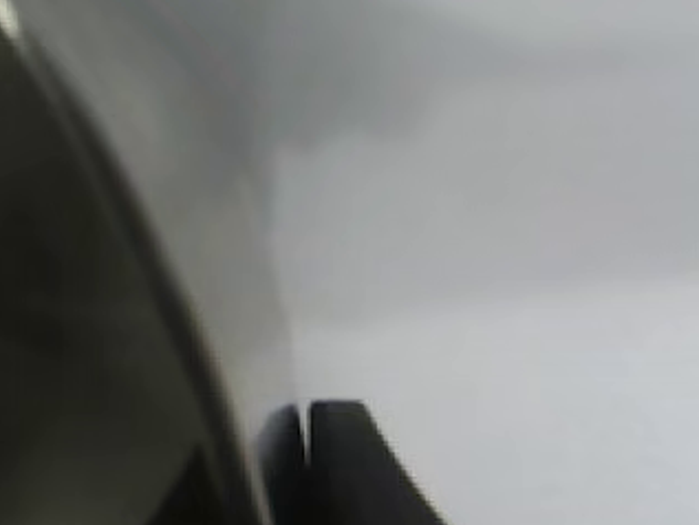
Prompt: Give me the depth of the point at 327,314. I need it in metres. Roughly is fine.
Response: 0.19 m

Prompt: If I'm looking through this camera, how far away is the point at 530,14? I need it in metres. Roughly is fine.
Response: 0.17 m

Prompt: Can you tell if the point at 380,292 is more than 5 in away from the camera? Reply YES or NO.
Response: YES

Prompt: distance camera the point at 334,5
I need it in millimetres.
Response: 176 mm

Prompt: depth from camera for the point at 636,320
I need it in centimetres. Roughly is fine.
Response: 18 cm

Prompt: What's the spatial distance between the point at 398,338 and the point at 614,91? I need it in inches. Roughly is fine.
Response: 2 in

